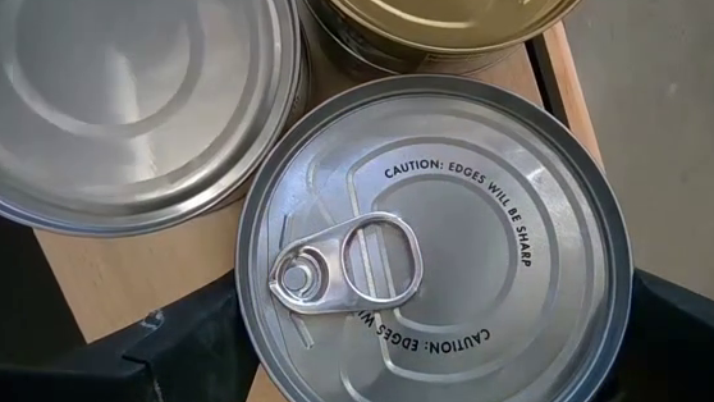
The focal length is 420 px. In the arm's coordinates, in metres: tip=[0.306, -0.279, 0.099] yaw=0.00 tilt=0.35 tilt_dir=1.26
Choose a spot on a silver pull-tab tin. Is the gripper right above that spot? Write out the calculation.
Silver pull-tab tin: at (434, 255)
Spot straight below the gripper: (441, 282)
Offset right in the picture ≈ -0.006 m
Offset up in the picture ≈ 0.010 m
Picture right, in the arm's axes = (cos(yaw), sin(yaw)) = (cos(0.00), sin(0.00)) = (1.000, 0.000)
Picture up, in the arm's axes = (-sin(yaw), cos(yaw)) = (0.000, 1.000)
Move = offset right · picture right + offset up · picture up = -0.006 · (1.000, 0.000) + 0.010 · (0.000, 1.000) = (-0.006, 0.010) m
New position = tip + move = (0.306, -0.279) + (-0.006, 0.010) = (0.300, -0.269) m
Distance to move = √((-0.006)² + 0.010²) = 0.012 m
Lined up (within 0.02 m)? 0.012 < 0.02, so yes
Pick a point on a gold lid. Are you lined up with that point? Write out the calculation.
Gold lid: at (440, 13)
Spot straight below the gripper: (441, 282)
Offset right in the picture ≈ -0.003 m
Offset up in the picture ≈ 0.065 m
Picture right, in the arm's axes = (cos(yaw), sin(yaw)) = (cos(0.00), sin(0.00)) = (1.000, 0.000)
Picture up, in the arm's axes = (-sin(yaw), cos(yaw)) = (0.000, 1.000)
Move = offset right · picture right + offset up · picture up = -0.003 · (1.000, 0.000) + 0.065 · (0.000, 1.000) = (-0.003, 0.065) m
New position = tip + move = (0.306, -0.279) + (-0.003, 0.065) = (0.303, -0.214) m
Distance to move = √((-0.003)² + 0.065²) = 0.065 m
Lined up (within 0.02 m)? 0.065 ≥ 0.02, so no
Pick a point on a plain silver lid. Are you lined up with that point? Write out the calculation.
Plain silver lid: at (134, 88)
Spot straight below the gripper: (441, 282)
Offset right in the picture ≈ -0.070 m
Offset up in the picture ≈ 0.045 m
Picture right, in the arm's axes = (cos(yaw), sin(yaw)) = (cos(0.00), sin(0.00)) = (1.000, 0.000)
Picture up, in the arm's axes = (-sin(yaw), cos(yaw)) = (0.000, 1.000)
Move = offset right · picture right + offset up · picture up = -0.070 · (1.000, 0.000) + 0.045 · (0.000, 1.000) = (-0.070, 0.045) m
New position = tip + move = (0.306, -0.279) + (-0.070, 0.045) = (0.236, -0.234) m
Distance to move = √((-0.070)² + 0.045²) = 0.083 m
Lined up (within 0.02 m)? 0.083 ≥ 0.02, so no
